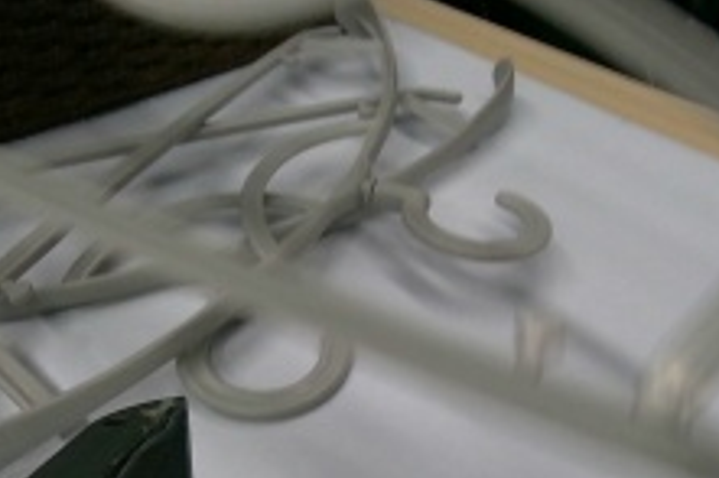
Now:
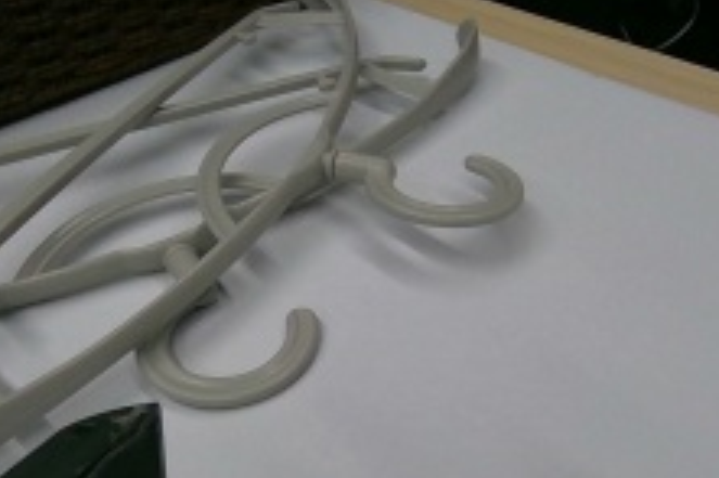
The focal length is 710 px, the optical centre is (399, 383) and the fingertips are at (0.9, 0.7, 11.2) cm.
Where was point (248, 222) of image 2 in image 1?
[289, 243]
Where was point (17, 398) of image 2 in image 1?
[65, 399]
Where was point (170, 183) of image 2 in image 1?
[215, 199]
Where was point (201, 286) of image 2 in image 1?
[240, 302]
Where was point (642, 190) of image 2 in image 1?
[662, 235]
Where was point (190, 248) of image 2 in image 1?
[232, 264]
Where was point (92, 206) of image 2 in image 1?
[140, 216]
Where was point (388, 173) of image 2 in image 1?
[423, 204]
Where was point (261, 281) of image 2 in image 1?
[297, 299]
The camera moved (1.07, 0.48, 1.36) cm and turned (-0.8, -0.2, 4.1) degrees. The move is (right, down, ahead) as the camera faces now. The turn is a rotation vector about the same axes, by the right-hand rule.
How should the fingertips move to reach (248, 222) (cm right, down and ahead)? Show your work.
Same point in image 1: (289, 243)
Lens distortion: small
With the camera's turn undone = (289, 243) rotated by (0.8, 0.2, -4.1) degrees = (281, 241)
Shift in x = 281 − 248 = 33 px
Pixels from centre = 281 − 399 = -118 px
Depth = (focal length × move right − pixels from centre × move ahead) / shift = (710 × 1.07 − (-118) × 1.36) / 33 = (759.7 − (-160.48)) / 33 = 920.18 / 33 = 27.9 cm
Right of the camera = (x − centre x) × depth / focal length = (248 − 399) × 27.9 / 710 = -5.9 cm
Down from the camera = (y − centre y) × depth / focal length = (222 − 383) × 27.9 / 710 = -6.3 cm
From the fingertips = (right, down, depth) − fingertips = (-5.9, -6.3, 27.9) − (0.9, 0.7, 11.2) = (-6.8, -7.0, 16.7) cm
Between the fingers? no
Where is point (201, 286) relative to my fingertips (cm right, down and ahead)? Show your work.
Same point in image 1: (240, 302)
Lens distortion: small
With the camera's turn undone = (240, 302) rotated by (0.8, 0.2, -4.1) degrees = (237, 304)
Shift in x = 237 − 201 = 36 px
Pixels from centre = 237 − 399 = -162 px
Depth = (focal length × move right − pixels from centre × move ahead) / shift = (710 × 1.07 − (-162) × 1.36) / 36 = (759.7 − (-220.32)) / 36 = 980.02 / 36 = 27.2 cm
Right of the camera = (x − centre x) × depth / focal length = (201 − 399) × 27.2 / 710 = -7.6 cm
Down from the camera = (y − centre y) × depth / focal length = (286 − 383) × 27.2 / 710 = -3.7 cm
From the fingertips = (right, down, depth) − fingertips = (-7.6, -3.7, 27.2) − (0.9, 0.7, 11.2) = (-8.5, -4.4, 16.0) cm
Between the fingers? no
